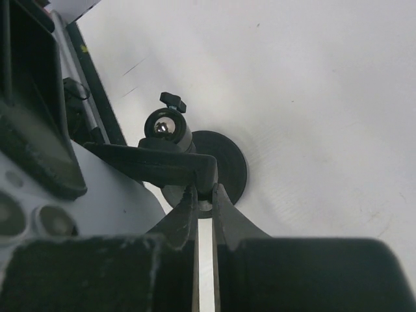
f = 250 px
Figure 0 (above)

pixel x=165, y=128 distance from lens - 17 cm
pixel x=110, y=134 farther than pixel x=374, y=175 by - 14 cm
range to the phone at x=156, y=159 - 14 cm
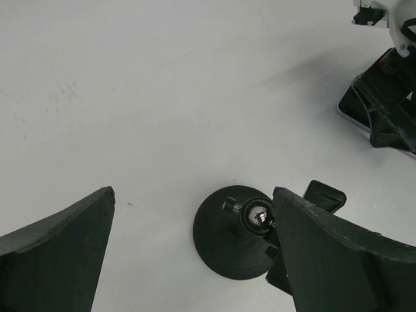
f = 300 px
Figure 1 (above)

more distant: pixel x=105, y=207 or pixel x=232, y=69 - pixel x=232, y=69
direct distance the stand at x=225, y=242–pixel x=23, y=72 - 40 cm
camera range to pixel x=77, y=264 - 10 cm
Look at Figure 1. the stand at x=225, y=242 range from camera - 36 cm
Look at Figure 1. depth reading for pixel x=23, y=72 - 45 cm
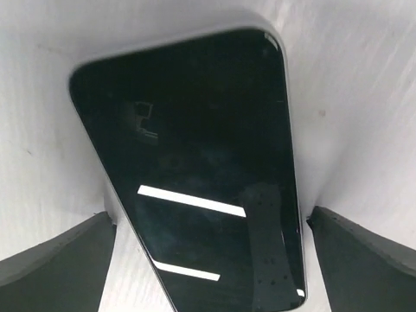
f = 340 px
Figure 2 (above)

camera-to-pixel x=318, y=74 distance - 12 cm
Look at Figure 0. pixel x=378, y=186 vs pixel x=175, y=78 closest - pixel x=378, y=186
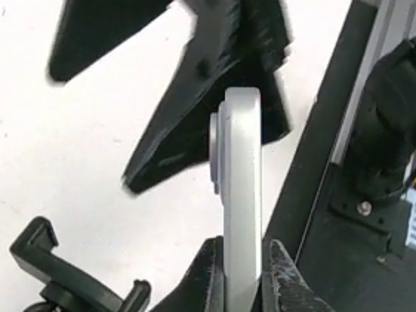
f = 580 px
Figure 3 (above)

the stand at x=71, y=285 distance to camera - 29 cm
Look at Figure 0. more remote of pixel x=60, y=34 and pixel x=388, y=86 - pixel x=60, y=34
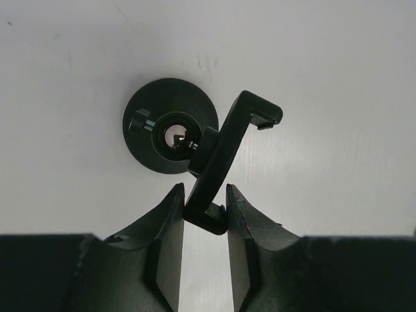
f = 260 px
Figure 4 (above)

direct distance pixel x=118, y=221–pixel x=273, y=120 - 26 cm
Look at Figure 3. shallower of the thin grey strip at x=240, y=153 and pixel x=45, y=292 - the thin grey strip at x=240, y=153
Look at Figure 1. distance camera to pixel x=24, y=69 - 46 cm
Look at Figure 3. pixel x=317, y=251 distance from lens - 55 cm
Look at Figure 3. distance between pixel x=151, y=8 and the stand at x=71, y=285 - 15 cm
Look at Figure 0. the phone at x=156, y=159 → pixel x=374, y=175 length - 26 cm
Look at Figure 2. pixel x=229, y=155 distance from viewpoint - 13 cm
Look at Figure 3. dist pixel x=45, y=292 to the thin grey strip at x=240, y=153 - 21 cm
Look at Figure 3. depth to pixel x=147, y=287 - 30 cm
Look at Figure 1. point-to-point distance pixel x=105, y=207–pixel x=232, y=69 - 36 cm
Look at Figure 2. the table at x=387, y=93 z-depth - 12 cm
